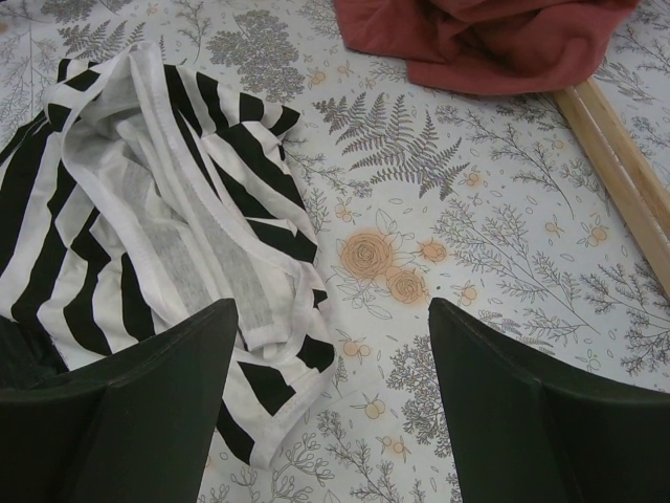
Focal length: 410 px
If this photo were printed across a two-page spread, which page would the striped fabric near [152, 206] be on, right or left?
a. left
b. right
a.
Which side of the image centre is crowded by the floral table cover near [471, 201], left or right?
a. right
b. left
a.
